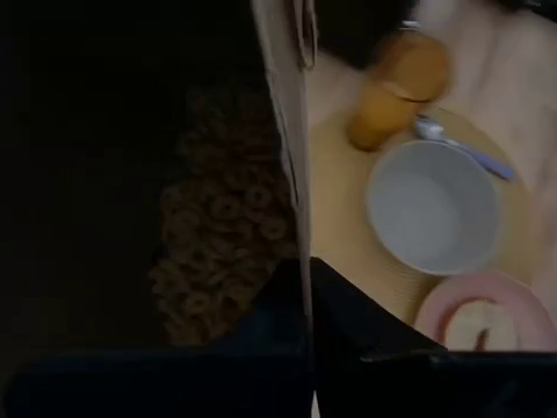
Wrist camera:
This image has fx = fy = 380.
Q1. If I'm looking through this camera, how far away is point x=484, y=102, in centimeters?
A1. Roughly 58.1 cm

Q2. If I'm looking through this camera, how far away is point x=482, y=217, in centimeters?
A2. Roughly 48.7 cm

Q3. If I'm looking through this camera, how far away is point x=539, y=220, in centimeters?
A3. Roughly 53.8 cm

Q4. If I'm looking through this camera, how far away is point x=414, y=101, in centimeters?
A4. Roughly 40.6 cm

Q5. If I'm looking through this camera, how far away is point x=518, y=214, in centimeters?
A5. Roughly 53.5 cm

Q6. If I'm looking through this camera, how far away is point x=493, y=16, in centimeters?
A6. Roughly 62.7 cm

